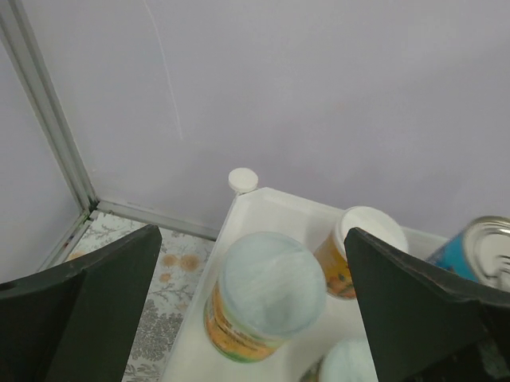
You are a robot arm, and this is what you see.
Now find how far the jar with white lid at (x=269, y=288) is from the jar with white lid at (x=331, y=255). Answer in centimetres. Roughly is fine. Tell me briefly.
Around 9 cm, point to point.

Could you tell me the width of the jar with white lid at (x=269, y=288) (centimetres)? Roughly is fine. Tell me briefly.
Approximately 7 cm.

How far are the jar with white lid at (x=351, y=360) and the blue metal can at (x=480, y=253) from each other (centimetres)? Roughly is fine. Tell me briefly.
roughly 13 cm

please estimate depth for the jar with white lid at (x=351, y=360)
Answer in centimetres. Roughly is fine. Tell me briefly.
Looks like 20 cm.

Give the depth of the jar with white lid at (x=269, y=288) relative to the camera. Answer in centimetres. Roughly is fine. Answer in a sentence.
The camera is 21 cm from the jar with white lid at (x=269, y=288).

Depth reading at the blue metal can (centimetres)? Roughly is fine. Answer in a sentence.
The depth is 23 cm.

